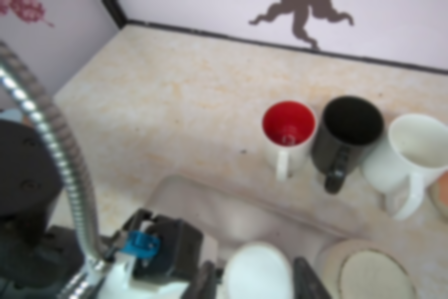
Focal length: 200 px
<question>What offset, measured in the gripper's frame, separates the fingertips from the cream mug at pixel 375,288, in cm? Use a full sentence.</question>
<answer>Measured from the fingertips in the gripper frame, the cream mug at pixel 375,288 lies 11.5 centimetres to the right, 9.4 centimetres down and 4.7 centimetres forward.</answer>
